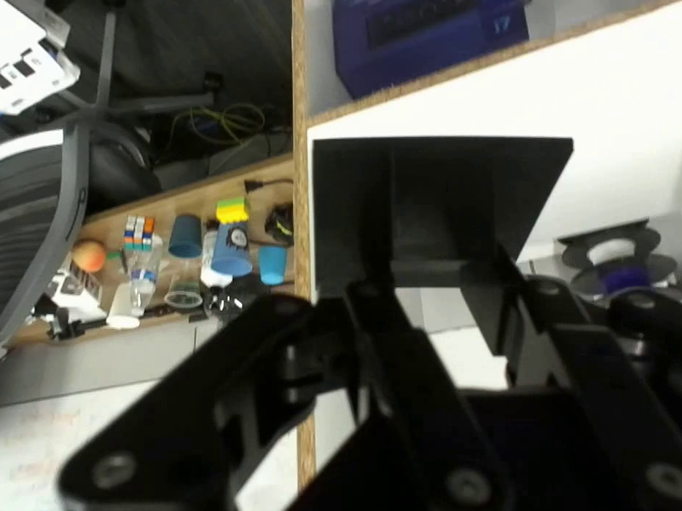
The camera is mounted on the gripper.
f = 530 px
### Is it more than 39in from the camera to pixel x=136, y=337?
yes

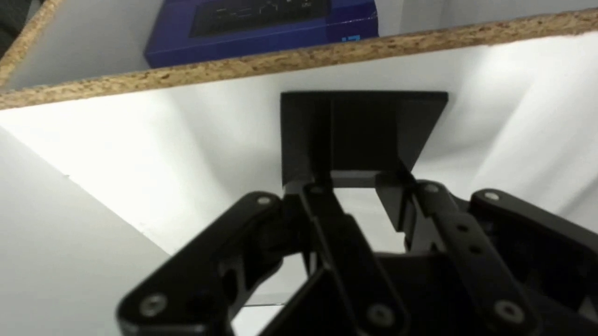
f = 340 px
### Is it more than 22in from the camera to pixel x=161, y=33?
no

